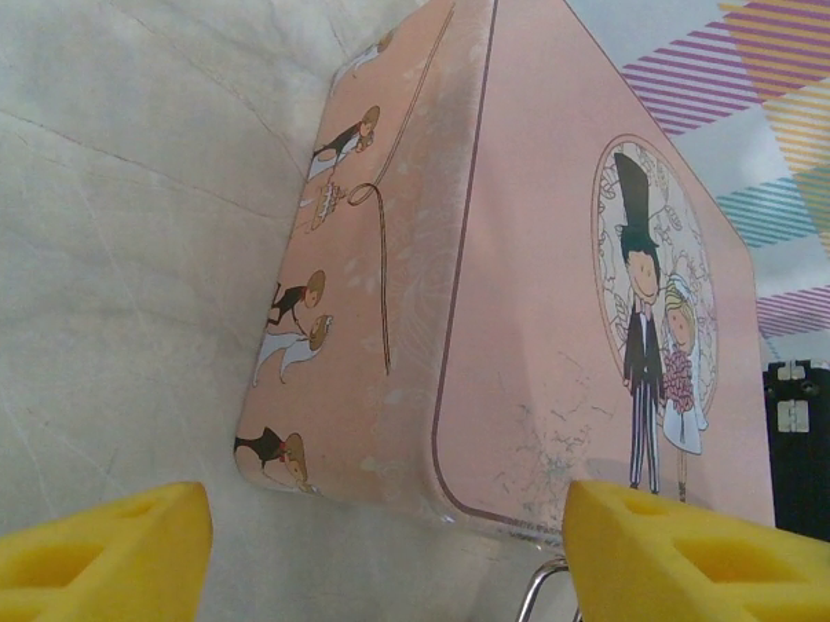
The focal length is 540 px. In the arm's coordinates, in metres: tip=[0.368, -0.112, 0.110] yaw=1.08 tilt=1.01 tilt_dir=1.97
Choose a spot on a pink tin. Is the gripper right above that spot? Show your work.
Pink tin: at (555, 319)
Where the gripper would land: (165, 489)
Error right in the image ≈ 0.066 m
Error up in the image ≈ 0.044 m
Image right, in the arm's axes = (cos(yaw), sin(yaw)) = (cos(1.08), sin(1.08)) = (0.471, 0.882)
Image up, in the arm's axes = (-sin(yaw), cos(yaw)) = (-0.882, 0.471)
Move = error right · image right + error up · image up = 0.066 · (0.471, 0.882) + 0.044 · (-0.882, 0.471) = (-0.008, 0.079) m
Goal = tip + move = (0.368, -0.112) + (-0.008, 0.079) = (0.360, -0.033) m
Length of the move = √((-0.008)² + 0.079²) = 0.079 m
Lined up (within 0.02 m)? 0.079 ≥ 0.02, so no
